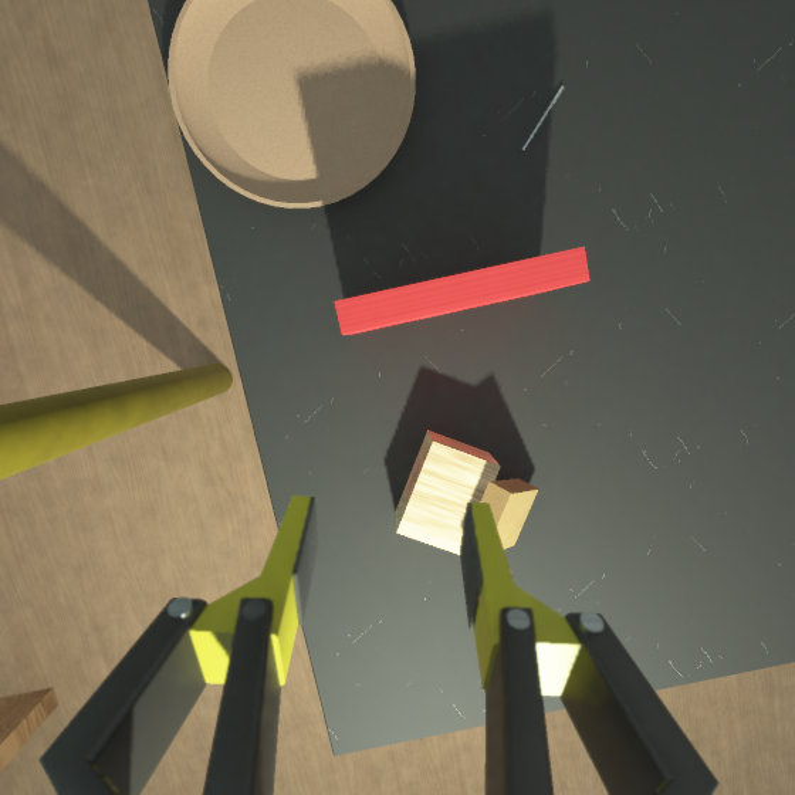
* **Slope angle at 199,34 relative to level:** 26°
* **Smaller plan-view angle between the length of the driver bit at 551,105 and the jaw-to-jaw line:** 60°
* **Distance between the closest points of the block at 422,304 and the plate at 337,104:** 3.6 inches
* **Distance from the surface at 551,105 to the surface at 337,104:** 7.6 inches
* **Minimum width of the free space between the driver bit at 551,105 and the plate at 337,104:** 4.1 inches
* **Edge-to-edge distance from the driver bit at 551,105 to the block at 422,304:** 4.1 inches
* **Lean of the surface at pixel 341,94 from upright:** 90°
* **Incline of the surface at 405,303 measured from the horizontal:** 0°
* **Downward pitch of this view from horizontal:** 82°
